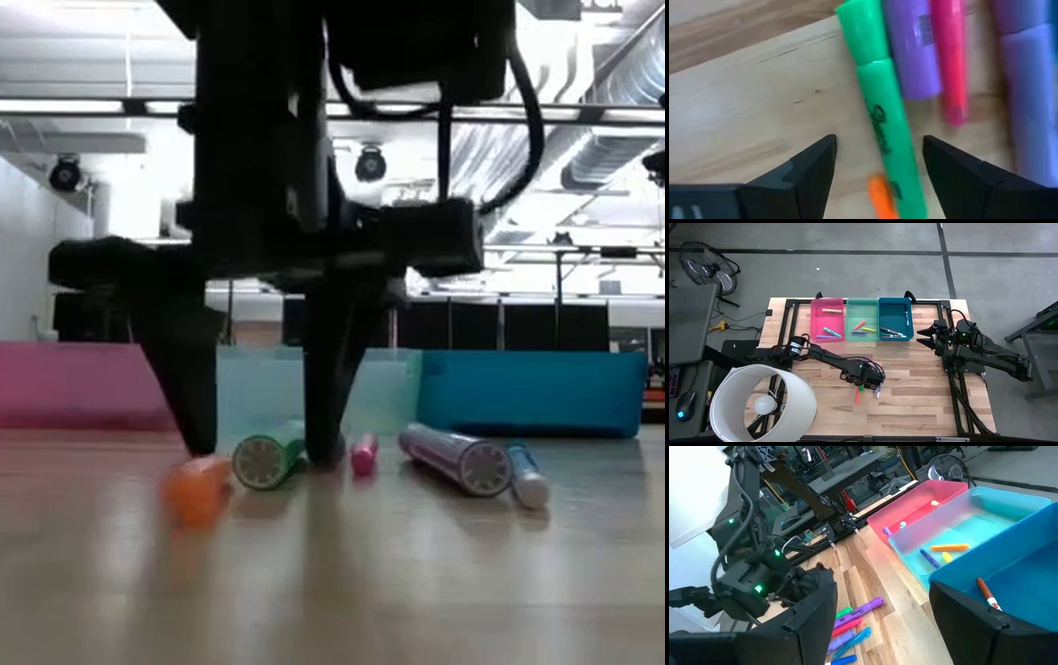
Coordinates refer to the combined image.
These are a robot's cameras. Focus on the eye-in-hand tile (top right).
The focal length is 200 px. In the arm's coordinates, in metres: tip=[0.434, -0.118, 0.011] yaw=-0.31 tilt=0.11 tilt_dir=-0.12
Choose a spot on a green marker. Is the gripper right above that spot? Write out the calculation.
Green marker: at (878, 104)
Spot straight below the gripper: (883, 145)
Gap right in the picture: about -0.006 m
Gap up in the picture: about 0.029 m
Picture right, in the arm's axes = (cos(yaw), sin(yaw)) = (cos(-0.31), sin(-0.31)) = (0.952, -0.305)
Picture up, in the arm's axes = (-sin(yaw), cos(yaw)) = (0.305, 0.952)
Move = gap right * picture right + gap up * picture up = -0.006 * (0.952, -0.305) + 0.029 * (0.305, 0.952) = (0.003, 0.029) m
Target = tip + move = (0.434, -0.118) + (0.003, 0.029) = (0.437, -0.089) m
Length of the move = sqrt(0.003^2 + 0.029^2) = 0.029 m
Lined up (within 0.02 m)? 0.029 >= 0.02, so no
